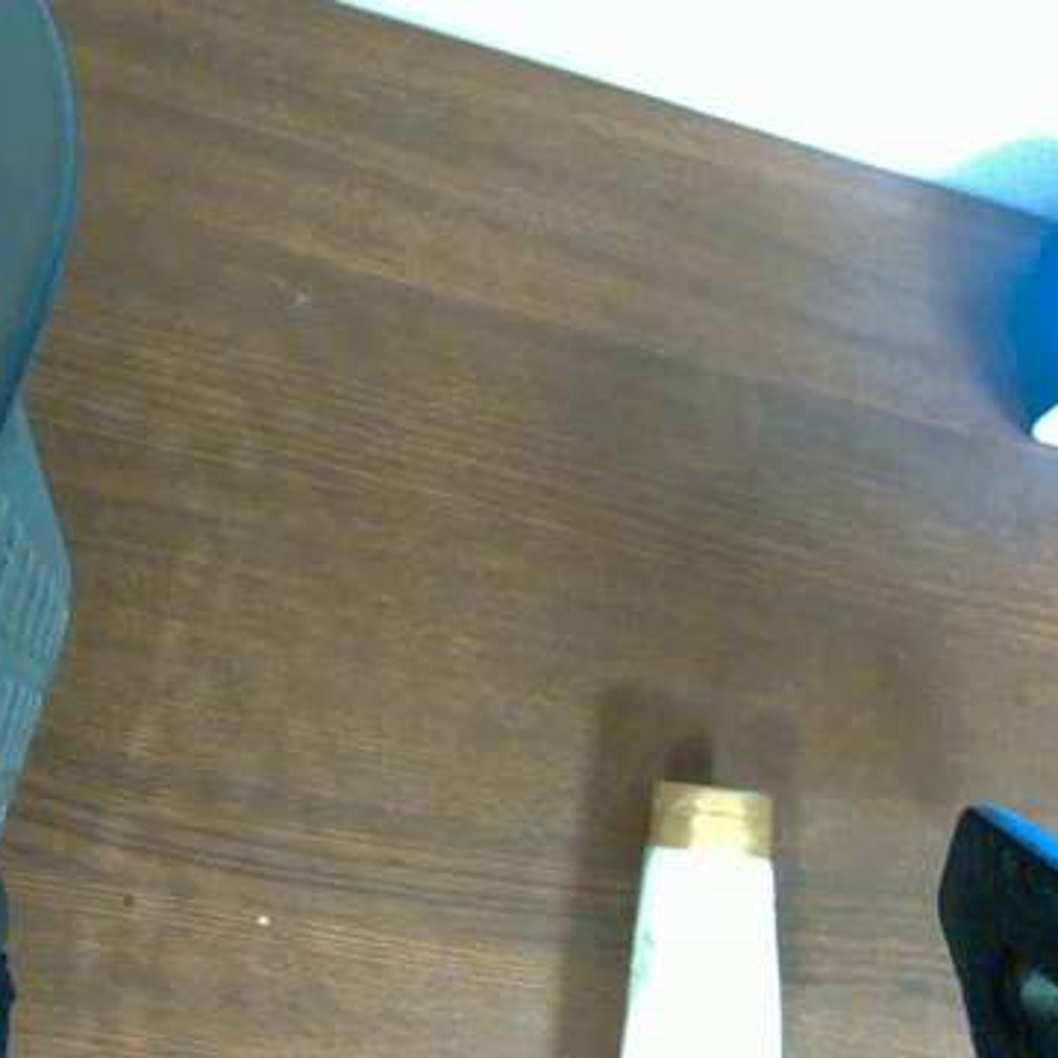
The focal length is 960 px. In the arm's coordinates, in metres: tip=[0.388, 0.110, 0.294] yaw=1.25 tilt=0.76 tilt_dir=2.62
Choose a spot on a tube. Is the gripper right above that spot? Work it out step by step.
Tube: at (700, 994)
Spot straight below the gripper: (334, 825)
Offset right in the picture: about 0.142 m
Offset up in the picture: about -0.061 m
Picture right, in the arm's axes = (cos(yaw), sin(yaw)) = (cos(1.25), sin(1.25)) = (0.315, 0.949)
Picture up, in the arm's axes = (-sin(yaw), cos(yaw)) = (-0.949, 0.315)
Move = offset right * picture right + offset up * picture up = 0.142 * (0.315, 0.949) + (-0.061) * (-0.949, 0.315) = (0.103, 0.116) m
Goal = tip + move = (0.388, 0.110) + (0.103, 0.116) = (0.491, 0.226) m
Distance to move = sqrt(0.103^2 + 0.116^2) = 0.155 m
Lined up (within 0.02 m)? 0.155 >= 0.02, so no
